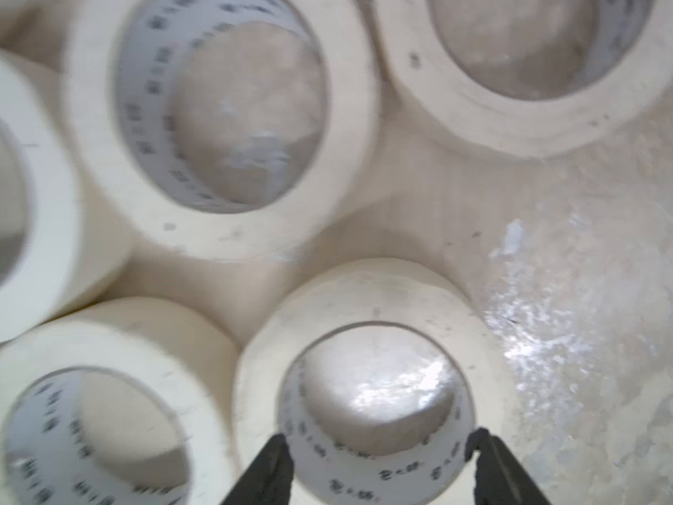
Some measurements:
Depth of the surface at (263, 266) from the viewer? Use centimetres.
~19.0 centimetres
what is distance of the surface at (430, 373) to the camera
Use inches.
~7.3 inches
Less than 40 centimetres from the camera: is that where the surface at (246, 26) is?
yes
